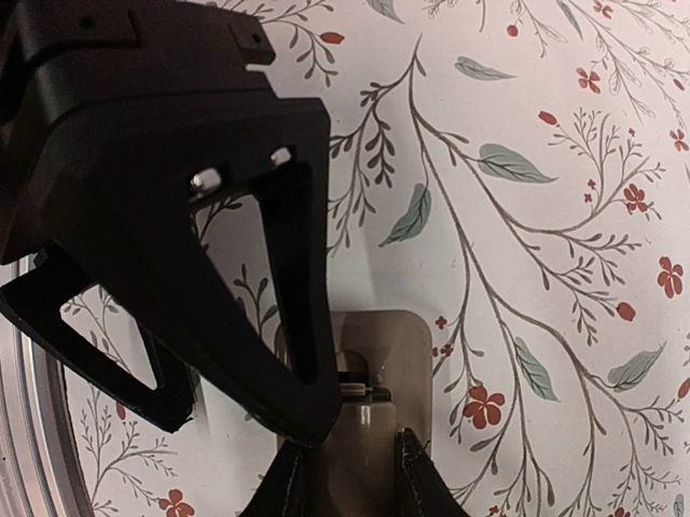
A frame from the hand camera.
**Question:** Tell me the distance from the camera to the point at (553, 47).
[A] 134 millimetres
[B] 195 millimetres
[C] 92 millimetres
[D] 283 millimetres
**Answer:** A

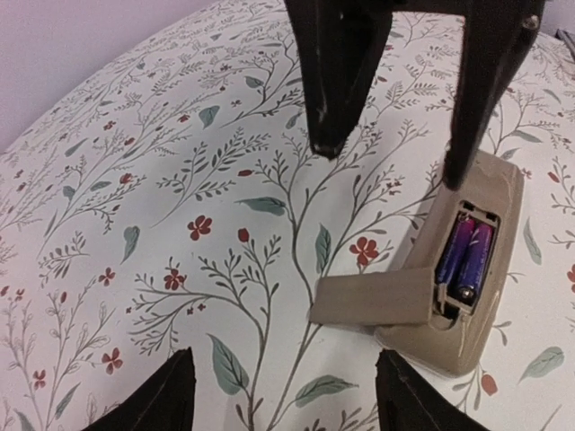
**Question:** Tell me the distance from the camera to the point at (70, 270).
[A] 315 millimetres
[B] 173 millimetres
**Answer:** B

